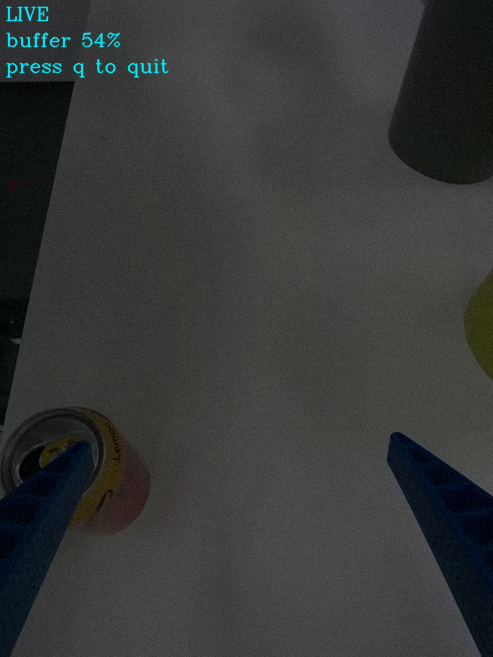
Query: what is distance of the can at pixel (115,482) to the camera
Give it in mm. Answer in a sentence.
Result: The estimated depth of the can at pixel (115,482) from the camera is 229 mm.
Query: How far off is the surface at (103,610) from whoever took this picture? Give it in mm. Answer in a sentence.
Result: Measured from the camera, the surface at (103,610) is 276 mm away.
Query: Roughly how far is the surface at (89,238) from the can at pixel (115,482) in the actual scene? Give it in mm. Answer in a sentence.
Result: The straight-line distance between the surface at (89,238) and the can at pixel (115,482) is 308 mm.
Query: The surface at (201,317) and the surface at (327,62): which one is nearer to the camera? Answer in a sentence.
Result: The surface at (201,317) and the surface at (327,62) differ in depth, and the closer of them is the surface at (201,317).
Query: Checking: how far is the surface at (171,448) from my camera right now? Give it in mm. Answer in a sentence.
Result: Looking through the camera, the surface at (171,448) is about 336 mm away.
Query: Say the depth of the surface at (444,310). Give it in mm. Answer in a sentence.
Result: Seen from the camera, the surface at (444,310) lies at a depth of 424 mm.
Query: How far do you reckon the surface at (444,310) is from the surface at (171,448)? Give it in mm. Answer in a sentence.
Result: A string stretched from the surface at (444,310) to the surface at (171,448) would measure 310 mm.
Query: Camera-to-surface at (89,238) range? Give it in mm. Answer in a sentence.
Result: The surface at (89,238) appears at a camera distance of 450 mm.
